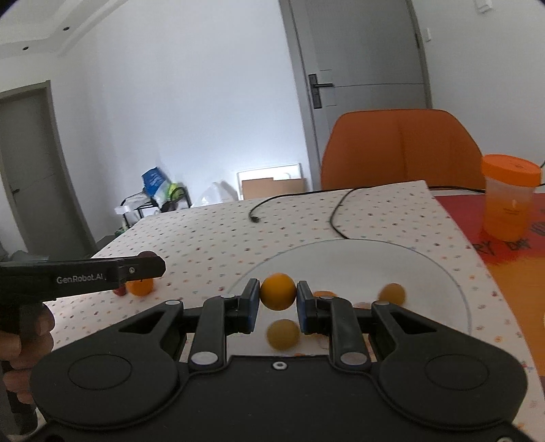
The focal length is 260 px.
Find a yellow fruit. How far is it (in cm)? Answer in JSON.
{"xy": [282, 333], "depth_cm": 19.1}
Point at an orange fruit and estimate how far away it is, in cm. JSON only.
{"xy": [277, 292], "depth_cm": 12.8}
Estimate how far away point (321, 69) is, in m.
1.37
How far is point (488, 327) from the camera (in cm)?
15.5
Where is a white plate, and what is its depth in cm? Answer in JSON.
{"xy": [353, 269], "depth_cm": 25.4}
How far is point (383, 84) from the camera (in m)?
1.33
